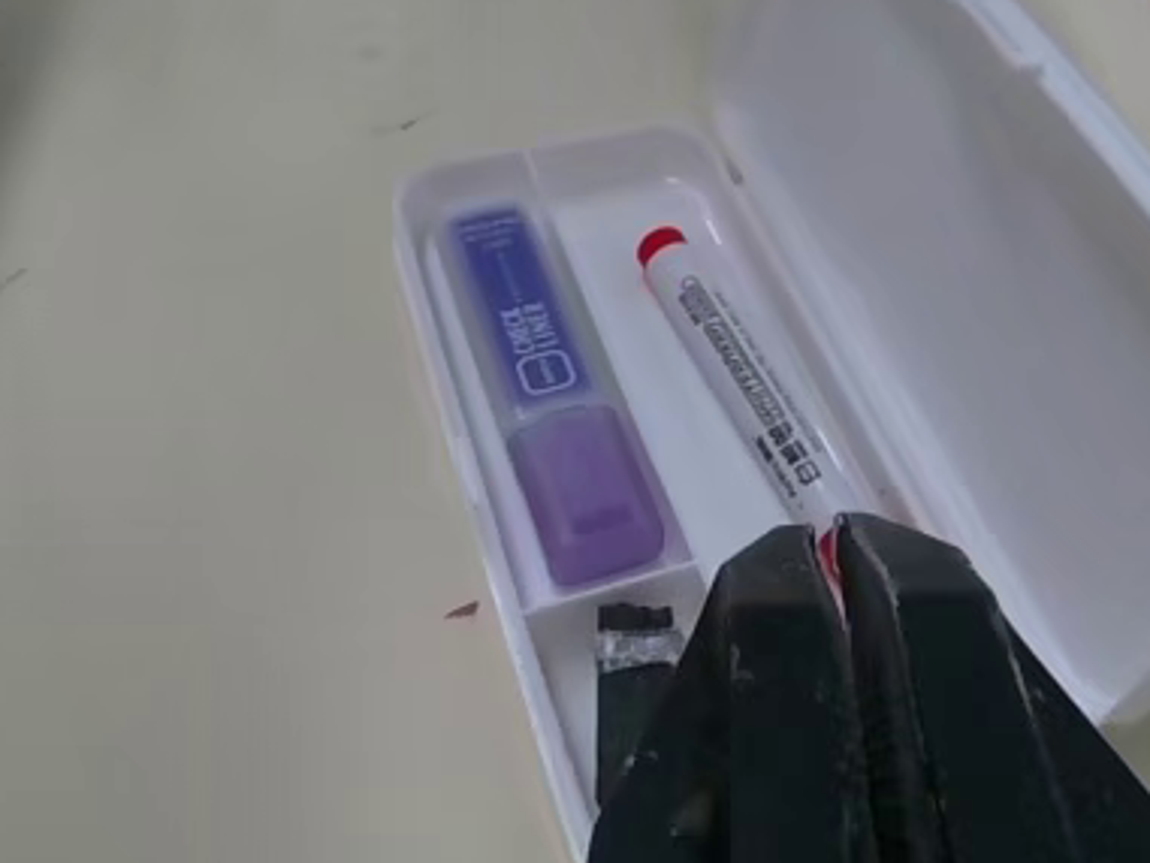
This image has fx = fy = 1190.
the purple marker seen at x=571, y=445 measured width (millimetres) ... 25
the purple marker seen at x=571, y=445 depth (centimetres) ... 27.4
